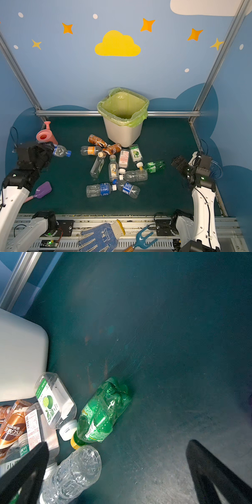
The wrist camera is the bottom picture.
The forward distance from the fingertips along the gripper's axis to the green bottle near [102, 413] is 0.112 m.
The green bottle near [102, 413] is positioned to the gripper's left.
